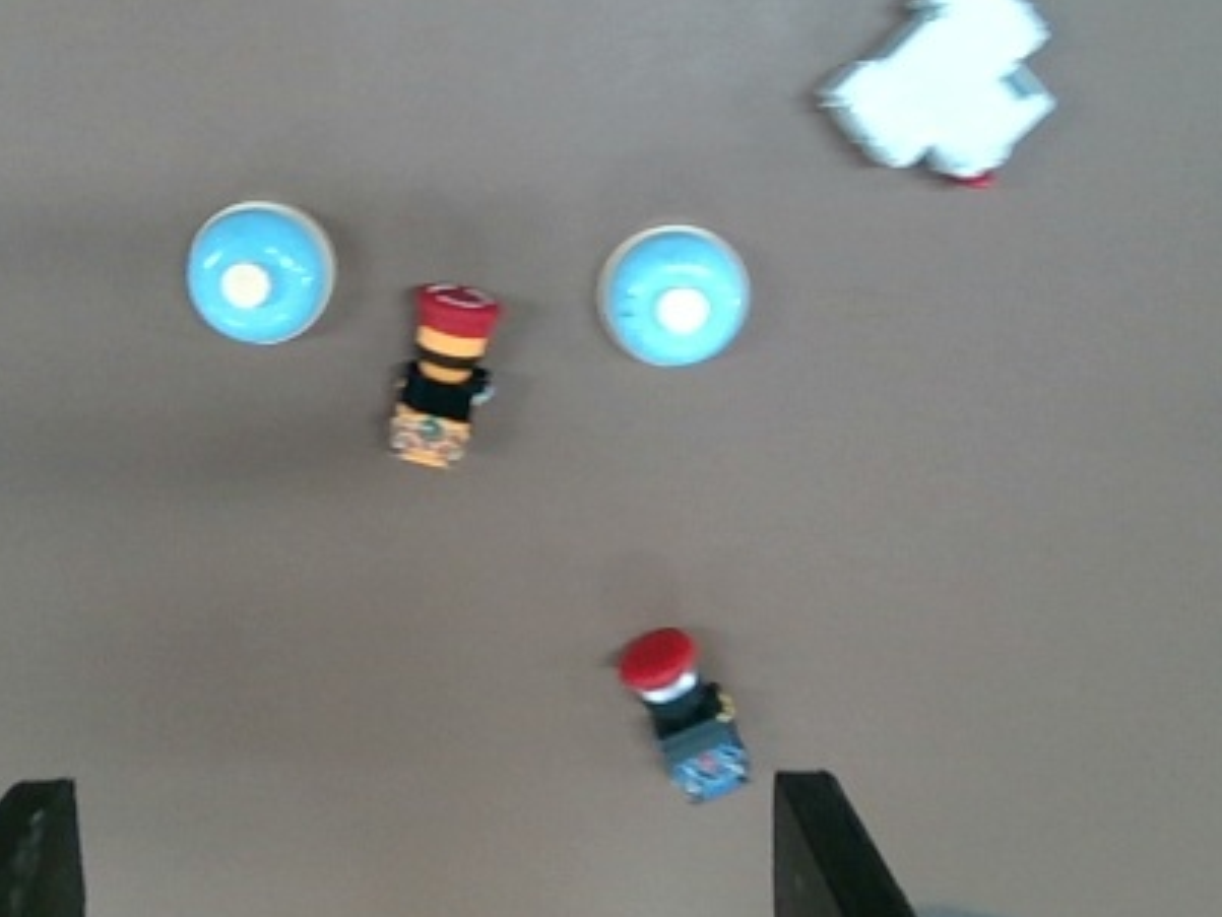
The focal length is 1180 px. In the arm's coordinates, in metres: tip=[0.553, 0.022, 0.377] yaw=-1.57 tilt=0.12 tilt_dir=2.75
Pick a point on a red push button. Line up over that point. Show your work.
Red push button: pixel (678, 717)
Going straight down, the gripper lands at: (508, 310)
Offset right in the picture: about 0.080 m
Offset up in the picture: about -0.192 m
Picture right, in the arm's axes = (cos(yaw), sin(yaw)) = (cos(-1.57), sin(-1.57)) = (0.001, -1.000)
Picture up, in the arm's axes = (-sin(yaw), cos(yaw)) = (1.000, 0.001)
Move = offset right * picture right + offset up * picture up = 0.080 * (0.001, -1.000) + (-0.192) * (1.000, 0.001) = (-0.192, -0.080) m
New position = tip + move = (0.553, 0.022) + (-0.192, -0.080) = (0.361, -0.058) m
Distance to move = sqrt((-0.192)^2 + (-0.080)^2) = 0.208 m
Lined up before the move (within 0.02 m)? 0.208 >= 0.02, so no
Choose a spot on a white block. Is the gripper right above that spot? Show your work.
White block: pixel (943, 77)
Going straight down, the gripper lands at: (508, 310)
Offset right in the picture: about 0.179 m
Offset up in the picture: about 0.102 m
Picture right, in the arm's axes = (cos(yaw), sin(yaw)) = (cos(-1.57), sin(-1.57)) = (0.001, -1.000)
Picture up, in the arm's axes = (-sin(yaw), cos(yaw)) = (1.000, 0.001)
Move = offset right * picture right + offset up * picture up = 0.179 * (0.001, -1.000) + 0.102 * (1.000, 0.001) = (0.102, -0.179) m
New position = tip + move = (0.553, 0.022) + (0.102, -0.179) = (0.655, -0.157) m
Distance to move = sqrt(0.102^2 + (-0.179)^2) = 0.206 m
Lined up (within 0.02 m)? 0.206 >= 0.02, so no
